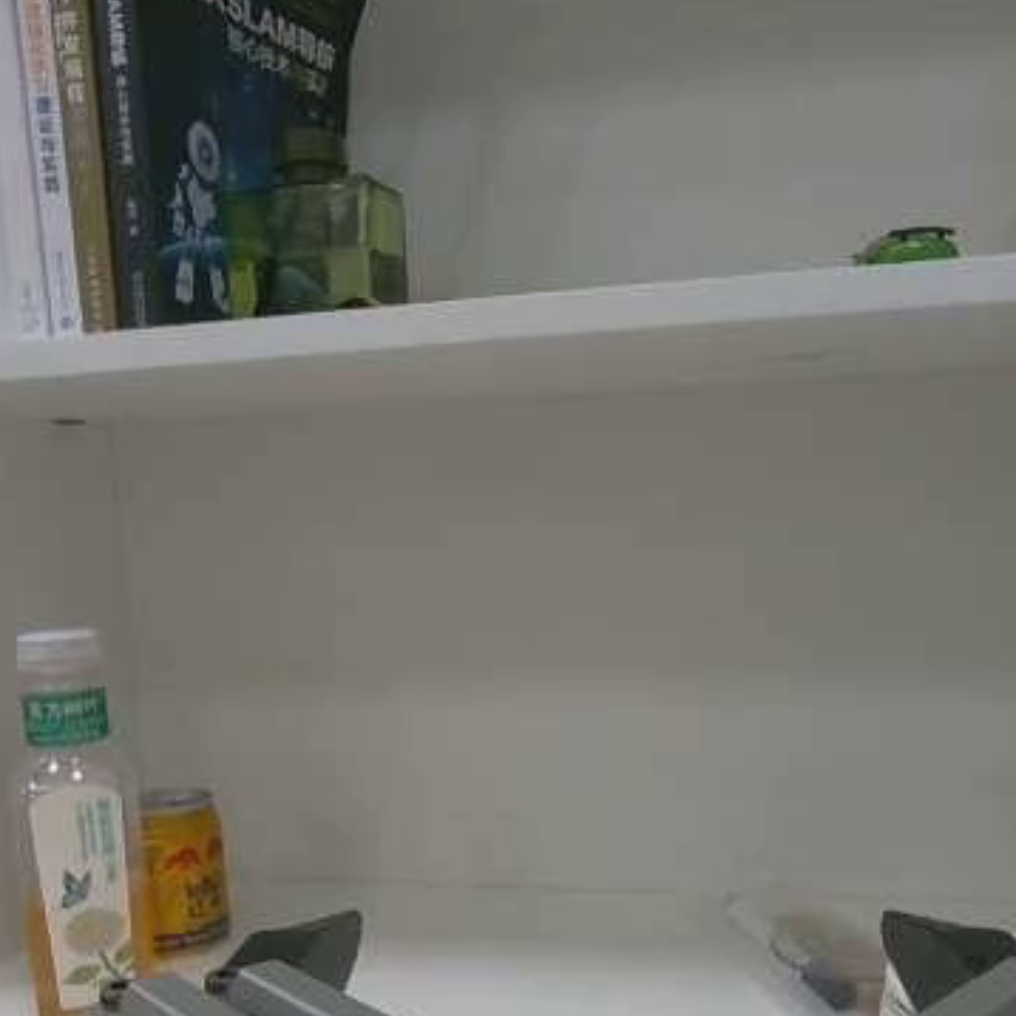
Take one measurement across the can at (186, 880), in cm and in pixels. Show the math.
Real span ≈ 9.3 cm
Edge pixels: (177, 790), (194, 945)
Span in pixels = sqrt((194 - 177)^2 + (945 - 790)^2) = 156 px
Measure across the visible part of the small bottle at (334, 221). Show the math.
Real span ≈ 7.4 cm
Edge pixels: (268, 221), (404, 221)
Span in pixels = 404 - 268 = 136 px
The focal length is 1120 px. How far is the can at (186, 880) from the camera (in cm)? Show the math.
Distance from the camera = focal length * real span / span in pixels = 1120 * 9.3 / 156 = 66.8 cm
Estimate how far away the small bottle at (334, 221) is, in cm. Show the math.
Distance from the camera = focal length * real span / span in pixels = 1120 * 7.4 / 136 = 60.9 cm
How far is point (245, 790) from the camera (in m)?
0.789
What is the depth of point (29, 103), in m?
0.553
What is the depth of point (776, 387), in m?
0.668
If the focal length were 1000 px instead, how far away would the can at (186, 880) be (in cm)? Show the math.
Distance from the camera = focal length * real span / span in pixels = 1000 * 9.3 / 156 = 59.6 cm
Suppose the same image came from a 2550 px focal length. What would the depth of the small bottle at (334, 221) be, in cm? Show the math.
Distance from the camera = focal length * real span / span in pixels = 2550 * 7.4 / 136 = 138.8 cm
